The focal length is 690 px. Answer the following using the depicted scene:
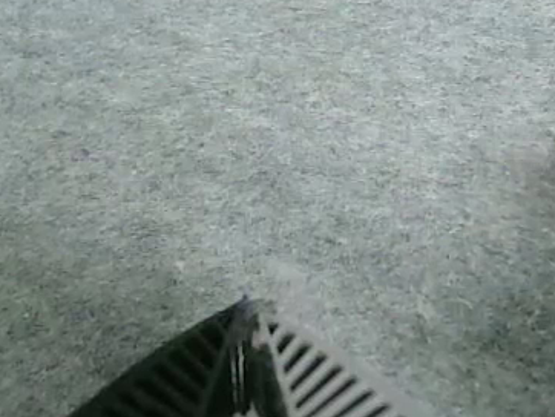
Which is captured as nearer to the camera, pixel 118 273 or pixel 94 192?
pixel 118 273

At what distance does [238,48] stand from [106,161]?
0.326ft

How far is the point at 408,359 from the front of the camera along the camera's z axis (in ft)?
0.733

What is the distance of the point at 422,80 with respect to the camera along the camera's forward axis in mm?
329

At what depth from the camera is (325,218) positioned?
267mm

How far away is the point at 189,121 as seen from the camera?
30.9cm

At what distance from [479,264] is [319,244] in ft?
0.192

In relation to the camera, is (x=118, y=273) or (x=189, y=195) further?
(x=189, y=195)

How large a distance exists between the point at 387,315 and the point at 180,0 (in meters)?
0.228

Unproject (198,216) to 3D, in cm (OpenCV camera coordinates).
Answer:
(-3.1, 0.3, 26.9)

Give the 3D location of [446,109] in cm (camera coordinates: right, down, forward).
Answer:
(7.7, -4.5, 31.3)

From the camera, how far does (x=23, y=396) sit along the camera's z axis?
21.8 centimetres

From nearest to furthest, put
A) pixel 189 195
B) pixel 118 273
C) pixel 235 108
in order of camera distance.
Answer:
pixel 118 273, pixel 189 195, pixel 235 108

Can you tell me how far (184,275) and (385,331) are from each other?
7.4 cm

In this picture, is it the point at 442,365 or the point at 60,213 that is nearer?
the point at 442,365

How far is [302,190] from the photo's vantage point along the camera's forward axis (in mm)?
278

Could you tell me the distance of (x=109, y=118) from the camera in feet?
1.016

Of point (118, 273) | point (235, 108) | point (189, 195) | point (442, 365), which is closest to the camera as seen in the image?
point (442, 365)

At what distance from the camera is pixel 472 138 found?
29.8cm

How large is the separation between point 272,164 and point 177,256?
0.060 meters

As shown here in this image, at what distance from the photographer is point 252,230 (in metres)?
0.264

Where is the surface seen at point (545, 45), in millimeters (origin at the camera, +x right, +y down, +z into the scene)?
(135, -82, 347)

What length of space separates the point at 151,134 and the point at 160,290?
3.37 inches
